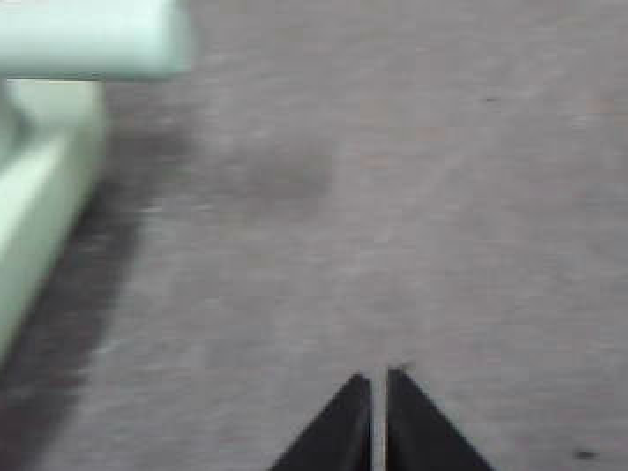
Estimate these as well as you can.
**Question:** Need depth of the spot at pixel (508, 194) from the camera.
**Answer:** 36.8 centimetres

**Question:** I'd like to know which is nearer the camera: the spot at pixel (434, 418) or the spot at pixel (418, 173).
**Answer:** The spot at pixel (434, 418)

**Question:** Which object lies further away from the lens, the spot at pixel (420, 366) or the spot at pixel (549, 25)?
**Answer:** The spot at pixel (549, 25)

